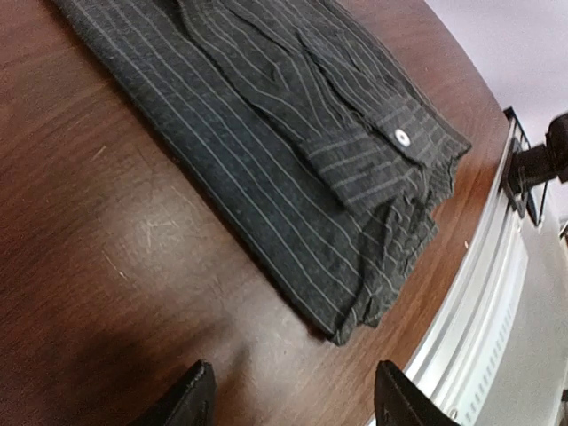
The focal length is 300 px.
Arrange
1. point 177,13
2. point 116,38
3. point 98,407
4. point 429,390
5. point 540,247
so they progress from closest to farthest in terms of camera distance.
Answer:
point 98,407
point 116,38
point 177,13
point 429,390
point 540,247

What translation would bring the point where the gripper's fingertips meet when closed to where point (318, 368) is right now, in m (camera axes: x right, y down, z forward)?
(0.014, 0.027, 0.057)

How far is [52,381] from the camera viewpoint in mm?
87

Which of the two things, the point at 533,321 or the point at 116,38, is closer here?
the point at 116,38

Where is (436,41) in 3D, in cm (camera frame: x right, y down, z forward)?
(22.9, -28.6, 37.6)

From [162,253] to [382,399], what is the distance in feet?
0.354

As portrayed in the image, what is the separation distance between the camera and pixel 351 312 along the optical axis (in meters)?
0.148

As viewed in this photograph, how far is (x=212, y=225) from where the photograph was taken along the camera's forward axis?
0.142 metres

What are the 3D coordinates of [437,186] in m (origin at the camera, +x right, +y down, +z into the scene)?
(0.122, -0.029, 0.227)

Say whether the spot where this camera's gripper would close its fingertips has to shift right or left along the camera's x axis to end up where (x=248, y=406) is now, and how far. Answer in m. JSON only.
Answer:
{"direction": "left", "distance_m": 0.022}

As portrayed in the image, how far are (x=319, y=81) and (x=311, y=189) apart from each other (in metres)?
0.076

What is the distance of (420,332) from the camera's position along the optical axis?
0.639ft

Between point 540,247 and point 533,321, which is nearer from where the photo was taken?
point 533,321

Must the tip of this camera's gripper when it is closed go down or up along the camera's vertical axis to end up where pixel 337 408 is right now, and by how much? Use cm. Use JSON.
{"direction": "down", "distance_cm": 5.5}

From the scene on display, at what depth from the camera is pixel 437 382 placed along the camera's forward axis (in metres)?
0.191

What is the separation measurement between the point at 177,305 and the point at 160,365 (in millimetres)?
29

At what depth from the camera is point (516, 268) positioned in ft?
1.005

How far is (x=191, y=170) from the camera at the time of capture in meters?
0.136

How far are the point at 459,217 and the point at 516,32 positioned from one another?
474 millimetres

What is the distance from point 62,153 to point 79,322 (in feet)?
0.261

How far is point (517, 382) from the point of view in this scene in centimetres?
25.8

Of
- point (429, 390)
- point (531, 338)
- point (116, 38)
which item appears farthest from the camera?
point (531, 338)

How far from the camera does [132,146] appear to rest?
131 mm

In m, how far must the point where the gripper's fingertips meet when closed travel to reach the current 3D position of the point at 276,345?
0.051

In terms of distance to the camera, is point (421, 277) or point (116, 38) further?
point (421, 277)

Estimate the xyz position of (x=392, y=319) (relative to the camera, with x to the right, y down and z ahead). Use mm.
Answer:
(67, 65, 184)
